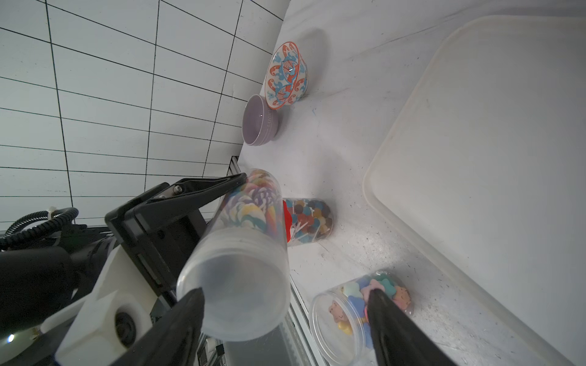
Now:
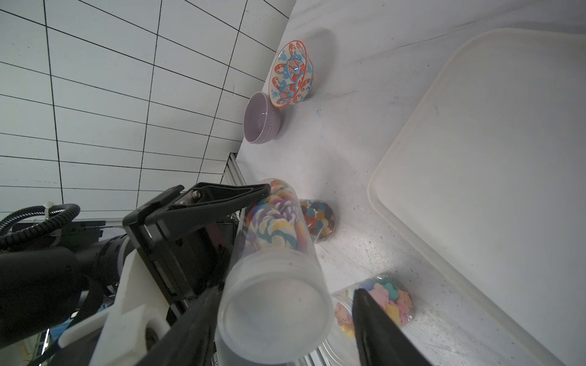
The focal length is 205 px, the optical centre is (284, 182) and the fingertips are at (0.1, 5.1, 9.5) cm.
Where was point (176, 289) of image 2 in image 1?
[161, 280]
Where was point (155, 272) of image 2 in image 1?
[140, 265]
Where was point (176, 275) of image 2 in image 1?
[159, 266]
